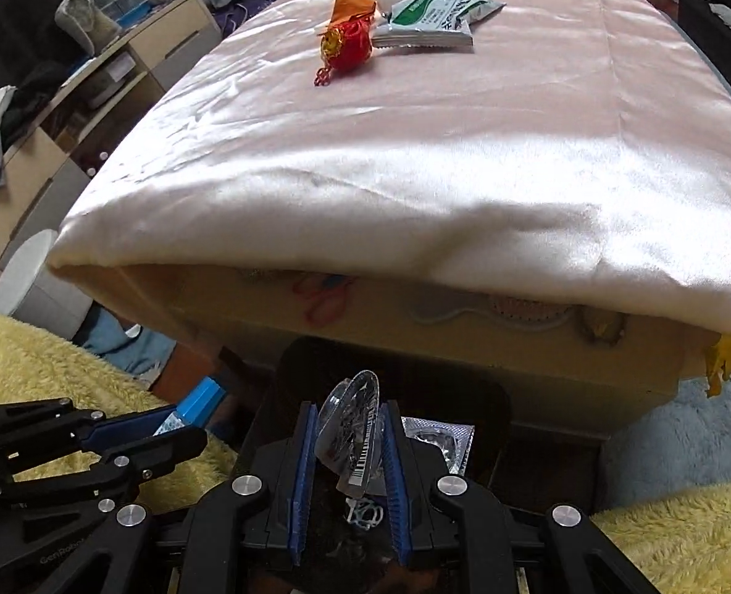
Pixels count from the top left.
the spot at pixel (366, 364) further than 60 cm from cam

Nope

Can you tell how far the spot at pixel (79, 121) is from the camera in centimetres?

Roughly 106 cm

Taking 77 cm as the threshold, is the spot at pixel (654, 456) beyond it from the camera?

Nope

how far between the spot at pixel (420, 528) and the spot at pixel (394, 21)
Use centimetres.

Roughly 28 cm

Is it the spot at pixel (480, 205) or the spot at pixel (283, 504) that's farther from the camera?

The spot at pixel (480, 205)

